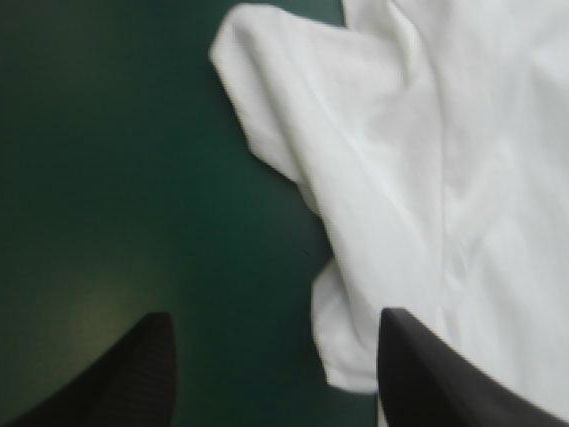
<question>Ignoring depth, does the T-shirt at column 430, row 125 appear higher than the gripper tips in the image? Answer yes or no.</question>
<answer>Yes</answer>
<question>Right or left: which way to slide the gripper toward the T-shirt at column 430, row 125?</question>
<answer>Right</answer>
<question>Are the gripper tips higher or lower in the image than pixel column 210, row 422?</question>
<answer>Higher</answer>
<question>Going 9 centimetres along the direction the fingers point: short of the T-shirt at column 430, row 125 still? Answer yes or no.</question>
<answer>Yes</answer>
